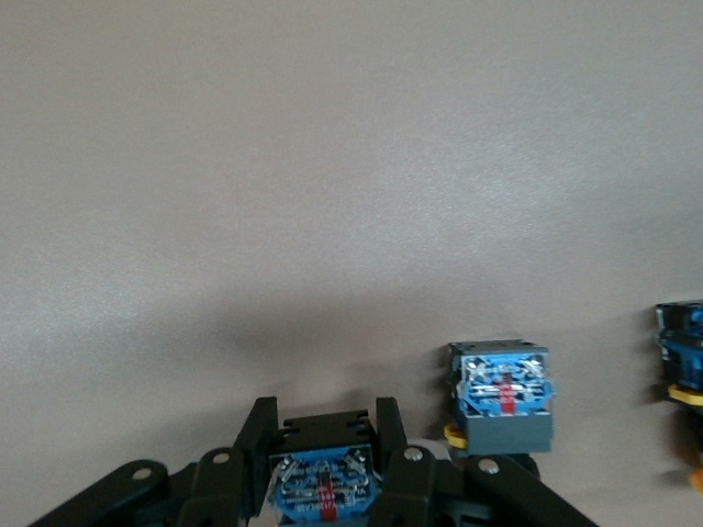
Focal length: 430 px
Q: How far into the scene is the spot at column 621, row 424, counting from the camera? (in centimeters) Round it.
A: 18 centimeters.
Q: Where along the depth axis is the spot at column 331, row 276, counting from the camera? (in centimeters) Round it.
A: 19 centimeters.
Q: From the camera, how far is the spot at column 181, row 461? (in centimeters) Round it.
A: 19 centimeters.
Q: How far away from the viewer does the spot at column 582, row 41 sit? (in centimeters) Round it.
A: 18 centimeters.
